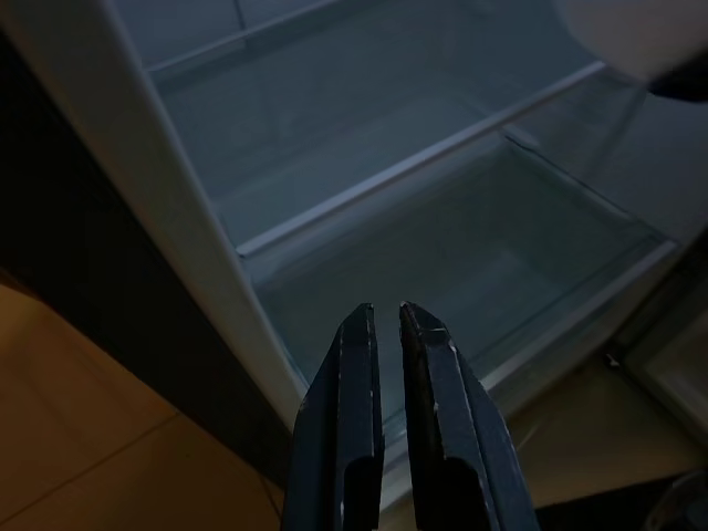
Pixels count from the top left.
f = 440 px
Q1. Along the camera's optical axis, how much farther is the spot at 131,438 than the spot at 500,361?
A1. 29.5 centimetres

Q2. Along the camera's optical axis, how much farther is the spot at 158,435 than the spot at 361,360?
A2. 69.4 centimetres

Q3. Along the camera's optical axis, how much farther is the spot at 533,311 than the spot at 516,479?
A3. 45.5 centimetres

Q4. Report the depth value at the spot at 460,398.
A4. 7.3 centimetres

